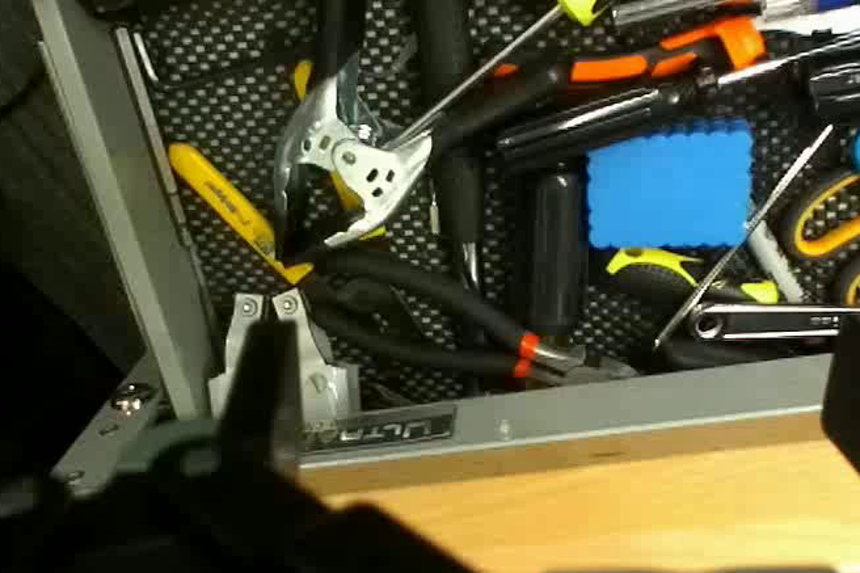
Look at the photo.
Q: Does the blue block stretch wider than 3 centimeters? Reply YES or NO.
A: YES
